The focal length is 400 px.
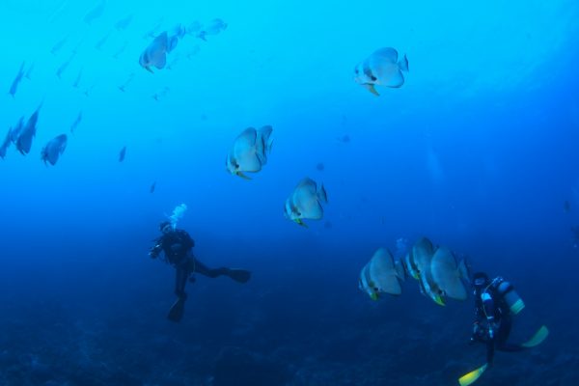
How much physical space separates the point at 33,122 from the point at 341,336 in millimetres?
12737

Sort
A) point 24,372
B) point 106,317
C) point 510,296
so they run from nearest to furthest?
point 510,296
point 24,372
point 106,317

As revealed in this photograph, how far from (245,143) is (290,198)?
0.64m

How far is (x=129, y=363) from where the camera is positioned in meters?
13.0

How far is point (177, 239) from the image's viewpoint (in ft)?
33.1

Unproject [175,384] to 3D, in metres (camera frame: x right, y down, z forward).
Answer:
(-3.37, 5.65, 11.80)

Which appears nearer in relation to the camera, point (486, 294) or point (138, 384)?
point (486, 294)

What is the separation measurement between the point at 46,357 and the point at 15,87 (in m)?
8.45

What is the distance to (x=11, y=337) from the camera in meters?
13.8

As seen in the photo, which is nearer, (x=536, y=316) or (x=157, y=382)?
(x=157, y=382)

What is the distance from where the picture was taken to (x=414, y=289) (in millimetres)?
20594

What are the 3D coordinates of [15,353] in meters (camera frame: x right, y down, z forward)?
(-8.27, 4.86, 12.10)

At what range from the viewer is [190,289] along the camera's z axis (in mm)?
20906

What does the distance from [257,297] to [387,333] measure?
6.83 m

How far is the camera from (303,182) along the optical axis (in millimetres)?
3559

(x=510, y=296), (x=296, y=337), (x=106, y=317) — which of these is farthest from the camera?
(x=106, y=317)

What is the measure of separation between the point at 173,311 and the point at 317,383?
4828mm

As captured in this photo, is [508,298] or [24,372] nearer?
[508,298]

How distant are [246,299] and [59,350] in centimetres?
824

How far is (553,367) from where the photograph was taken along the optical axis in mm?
11430

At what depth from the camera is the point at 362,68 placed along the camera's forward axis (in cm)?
386

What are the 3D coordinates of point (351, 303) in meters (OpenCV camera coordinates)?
(2.88, 5.11, 18.52)

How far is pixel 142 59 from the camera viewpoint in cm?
528
